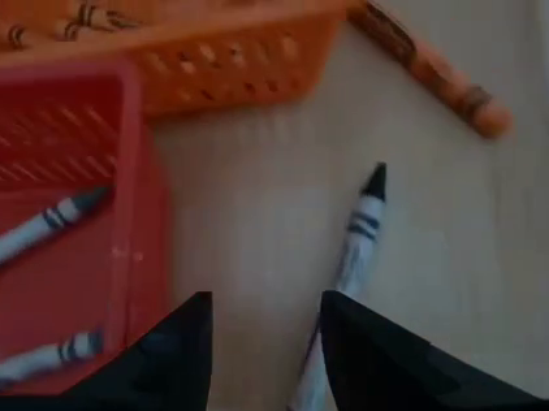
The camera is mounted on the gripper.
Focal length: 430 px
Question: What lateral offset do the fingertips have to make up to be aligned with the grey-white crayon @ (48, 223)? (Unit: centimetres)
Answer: Left: 7.3 cm

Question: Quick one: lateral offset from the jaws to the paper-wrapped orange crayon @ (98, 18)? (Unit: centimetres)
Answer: Left: 6.1 cm

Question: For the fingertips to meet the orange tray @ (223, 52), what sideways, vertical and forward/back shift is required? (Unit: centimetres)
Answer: Left: 1.1 cm, up: 6.1 cm, forward: 1.7 cm

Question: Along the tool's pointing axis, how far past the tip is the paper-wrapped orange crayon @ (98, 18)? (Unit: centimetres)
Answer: Approximately 8.8 cm

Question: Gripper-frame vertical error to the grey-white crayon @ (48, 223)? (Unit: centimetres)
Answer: Up: 0.7 cm

